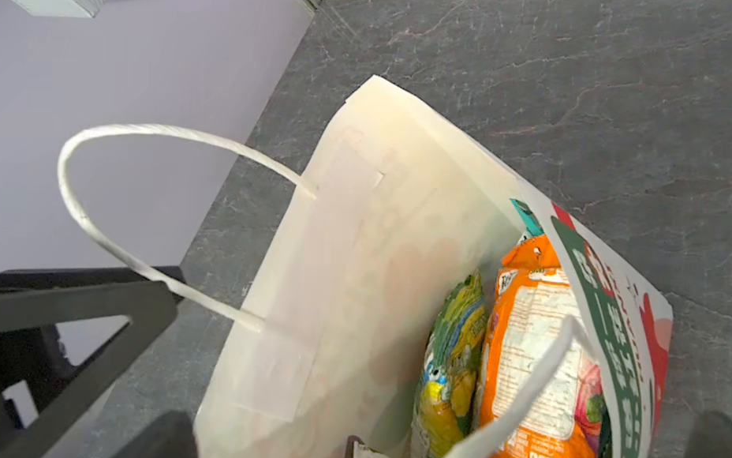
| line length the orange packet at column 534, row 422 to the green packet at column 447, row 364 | 3.1 inches |
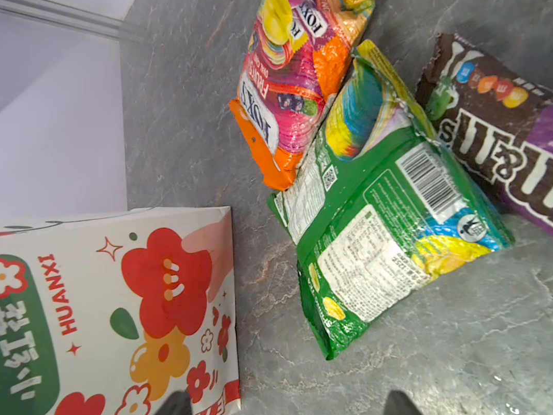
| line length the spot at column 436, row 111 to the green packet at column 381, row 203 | 2.1 inches |
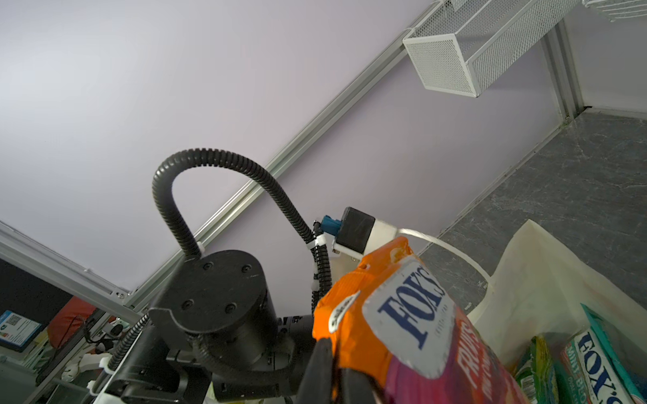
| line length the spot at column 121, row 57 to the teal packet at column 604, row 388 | 27.7 inches |
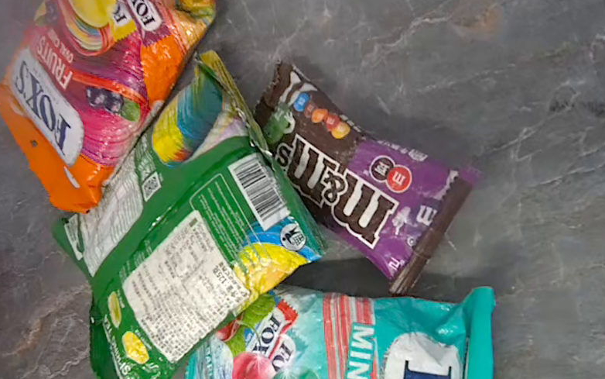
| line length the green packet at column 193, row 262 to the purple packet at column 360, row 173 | 3.5 inches |
